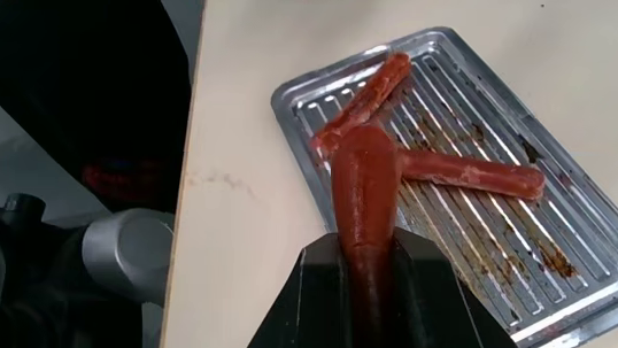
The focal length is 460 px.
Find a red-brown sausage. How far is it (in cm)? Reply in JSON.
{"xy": [524, 183], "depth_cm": 23.9}
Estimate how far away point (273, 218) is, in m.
0.277
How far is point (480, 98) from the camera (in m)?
0.282
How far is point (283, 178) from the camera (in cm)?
28.8
